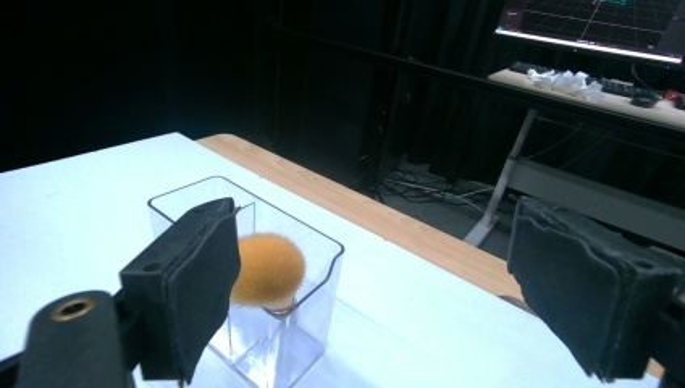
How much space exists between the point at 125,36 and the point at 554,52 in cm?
170.6

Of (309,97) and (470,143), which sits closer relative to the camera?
(309,97)

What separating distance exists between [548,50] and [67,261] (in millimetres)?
1917

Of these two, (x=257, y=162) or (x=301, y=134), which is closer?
(x=257, y=162)

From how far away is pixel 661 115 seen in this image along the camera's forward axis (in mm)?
966

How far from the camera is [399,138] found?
1.91 metres

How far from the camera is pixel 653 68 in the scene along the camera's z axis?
4.142ft

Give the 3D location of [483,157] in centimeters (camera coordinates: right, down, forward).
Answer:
(82.1, -20.9, 202.9)

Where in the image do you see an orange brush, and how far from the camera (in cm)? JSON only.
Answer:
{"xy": [267, 270], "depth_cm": 13.2}

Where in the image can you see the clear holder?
(319,304)

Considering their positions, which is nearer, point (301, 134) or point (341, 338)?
point (341, 338)

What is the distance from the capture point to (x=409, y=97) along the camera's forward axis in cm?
160.0

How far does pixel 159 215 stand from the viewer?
230 mm

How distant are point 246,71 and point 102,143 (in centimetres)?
57.8

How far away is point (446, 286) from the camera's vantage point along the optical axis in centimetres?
35.7

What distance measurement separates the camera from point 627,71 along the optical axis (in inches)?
52.37

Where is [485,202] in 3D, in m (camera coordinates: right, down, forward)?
(0.815, 0.052, 1.990)

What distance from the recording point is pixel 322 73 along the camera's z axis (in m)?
1.58

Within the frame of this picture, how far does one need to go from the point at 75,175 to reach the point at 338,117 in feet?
4.22
